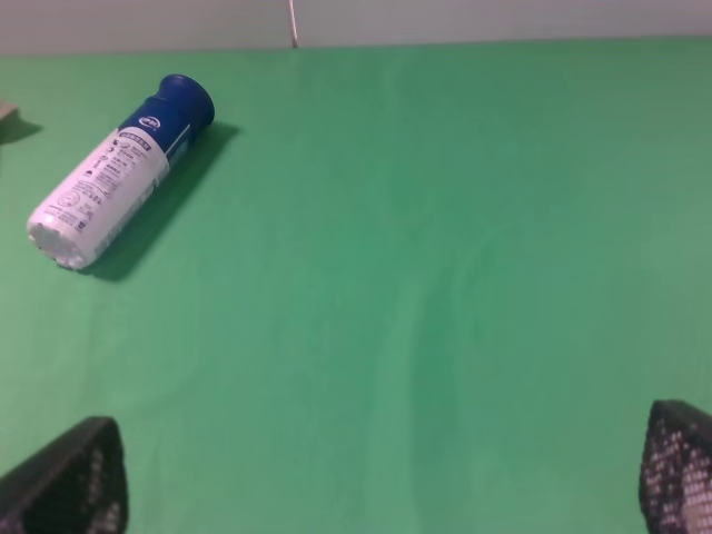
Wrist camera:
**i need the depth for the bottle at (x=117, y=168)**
46.3 centimeters

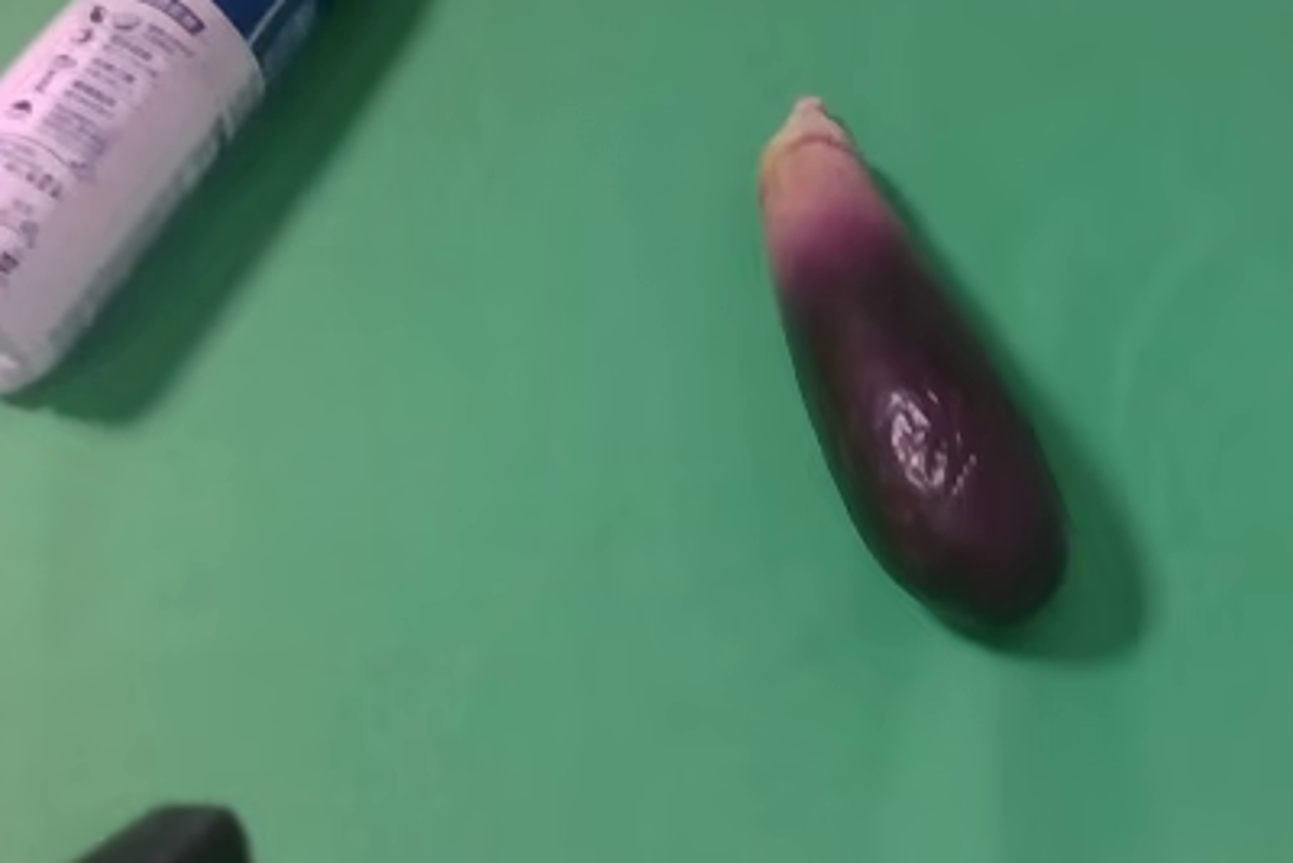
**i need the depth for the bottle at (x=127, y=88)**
46.0 centimeters

